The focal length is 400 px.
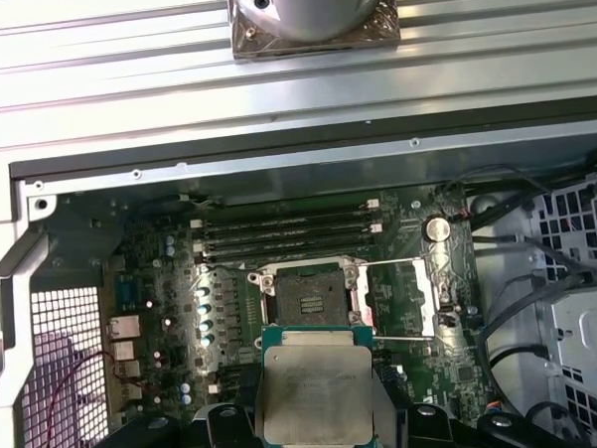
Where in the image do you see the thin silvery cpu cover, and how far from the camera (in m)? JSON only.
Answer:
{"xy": [405, 297], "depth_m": 0.333}

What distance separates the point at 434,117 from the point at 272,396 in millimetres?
149

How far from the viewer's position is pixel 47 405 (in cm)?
22.6

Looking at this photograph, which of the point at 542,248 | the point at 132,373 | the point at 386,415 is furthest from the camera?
the point at 542,248

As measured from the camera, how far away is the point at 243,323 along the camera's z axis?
1.086ft

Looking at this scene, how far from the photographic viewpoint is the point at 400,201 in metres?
0.34

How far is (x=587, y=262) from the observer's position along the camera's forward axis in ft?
0.95

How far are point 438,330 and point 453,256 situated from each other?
0.06 meters

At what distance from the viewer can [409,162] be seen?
0.710ft

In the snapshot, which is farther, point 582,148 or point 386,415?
point 582,148

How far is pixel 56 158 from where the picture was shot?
0.641 ft

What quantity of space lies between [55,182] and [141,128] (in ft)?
0.61

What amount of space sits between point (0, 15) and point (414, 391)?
0.51 meters

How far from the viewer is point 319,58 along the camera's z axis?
1.233 feet

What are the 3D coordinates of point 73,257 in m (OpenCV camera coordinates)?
(-0.142, 0.021, 0.245)

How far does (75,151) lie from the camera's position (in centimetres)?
36.3

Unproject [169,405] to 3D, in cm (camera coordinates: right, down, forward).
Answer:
(-10.8, 15.2, 32.4)

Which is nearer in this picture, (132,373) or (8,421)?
(8,421)

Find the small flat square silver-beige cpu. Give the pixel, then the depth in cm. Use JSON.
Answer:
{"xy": [317, 396], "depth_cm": 15.7}
